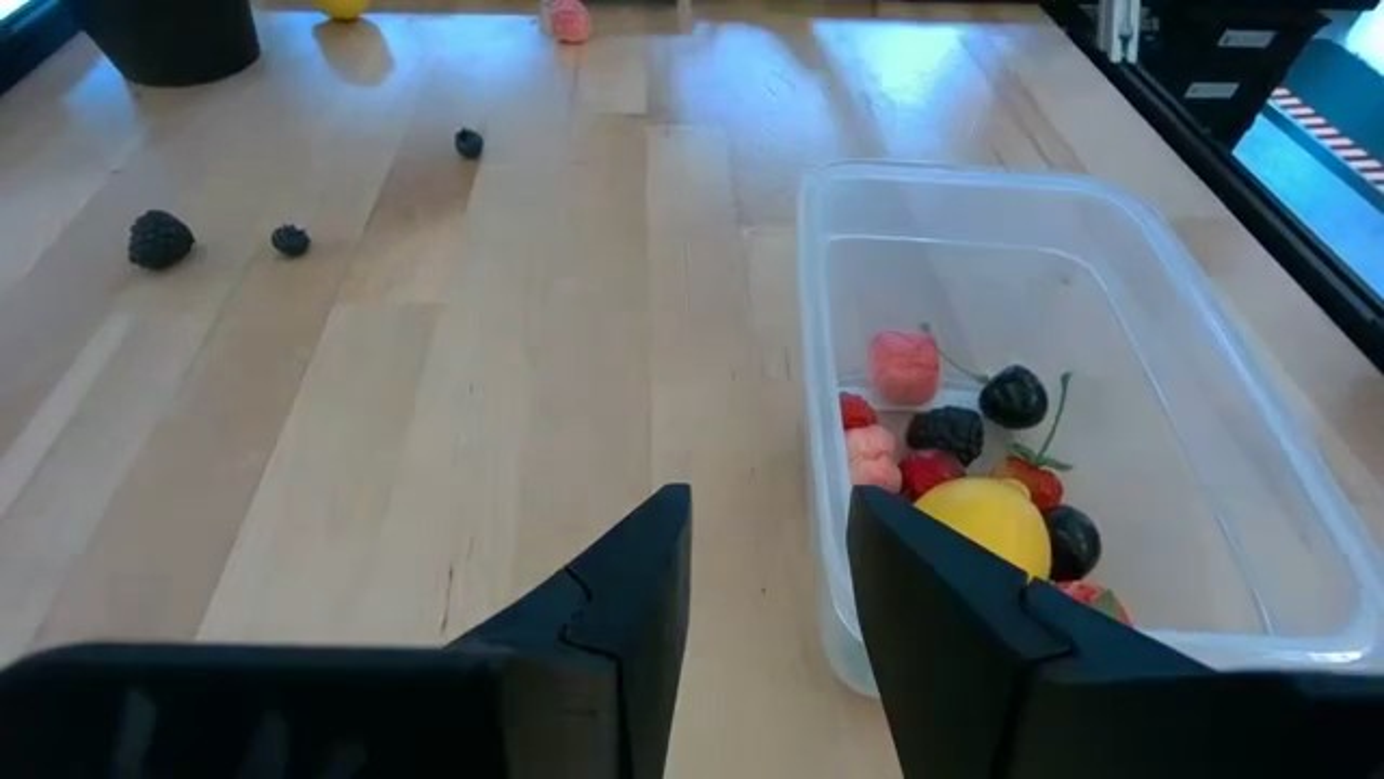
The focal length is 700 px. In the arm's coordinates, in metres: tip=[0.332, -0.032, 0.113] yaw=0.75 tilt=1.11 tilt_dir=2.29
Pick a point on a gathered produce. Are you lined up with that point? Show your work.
Gathered produce: at (963, 457)
Spot straight below the gripper: (709, 767)
Offset right in the image: about 0.099 m
Offset up in the image: about 0.108 m
Image right, in the arm's axes = (cos(yaw), sin(yaw)) = (cos(0.75), sin(0.75)) = (0.732, 0.682)
Image up, in the arm's axes = (-sin(yaw), cos(yaw)) = (-0.682, 0.732)
Move = offset right * image right + offset up * image up = 0.099 * (0.732, 0.682) + 0.108 * (-0.682, 0.732) = (-0.001, 0.147) m
New position = tip + move = (0.332, -0.032) + (-0.001, 0.147) = (0.331, 0.115) m
Distance to move = sqrt((-0.001)^2 + 0.147^2) = 0.147 m
Lined up (within 0.02 m)? 0.147 >= 0.02, so no
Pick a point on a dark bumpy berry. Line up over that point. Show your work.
Dark bumpy berry: at (158, 241)
Spot straight below the gripper: (709, 767)
Offset right in the image: about -0.258 m
Offset up in the image: about 0.217 m
Image right, in the arm's axes = (cos(yaw), sin(yaw)) = (cos(0.75), sin(0.75)) = (0.732, 0.682)
Image up, in the arm's axes = (-sin(yaw), cos(yaw)) = (-0.682, 0.732)
Move = offset right * image right + offset up * image up = -0.258 * (0.732, 0.682) + 0.217 * (-0.682, 0.732) = (-0.337, -0.017) m
New position = tip + move = (0.332, -0.032) + (-0.337, -0.017) = (-0.005, -0.049) m
Distance to move = sqrt((-0.337)^2 + (-0.017)^2) = 0.337 m
Lined up before the move (within 0.02 m)? 0.337 >= 0.02, so no
